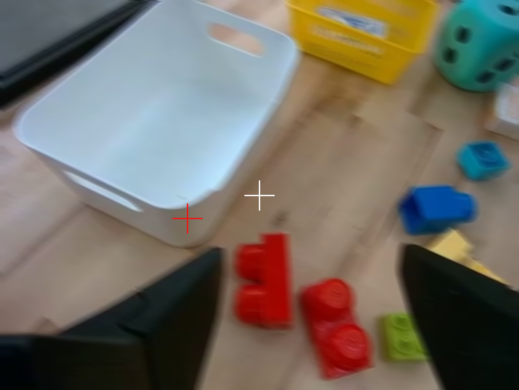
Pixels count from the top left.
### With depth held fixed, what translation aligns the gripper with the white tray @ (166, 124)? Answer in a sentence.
The alignment correction needed for the white tray @ (166, 124) in the gripper's own frame is 123 mm left and 8 mm up.

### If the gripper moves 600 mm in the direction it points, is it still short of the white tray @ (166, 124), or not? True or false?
false

